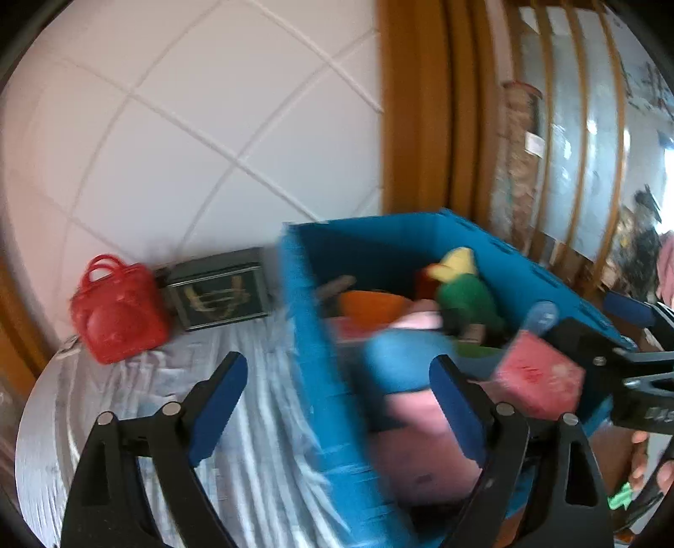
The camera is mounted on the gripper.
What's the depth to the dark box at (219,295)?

0.643 m.

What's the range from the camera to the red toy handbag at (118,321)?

0.483 m.

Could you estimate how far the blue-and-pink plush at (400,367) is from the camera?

0.202 m.

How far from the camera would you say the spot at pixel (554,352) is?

0.225 m.

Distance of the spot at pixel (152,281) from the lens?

0.572 m.

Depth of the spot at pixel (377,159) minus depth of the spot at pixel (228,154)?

0.167 m.

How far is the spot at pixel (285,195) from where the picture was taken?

0.731 m.

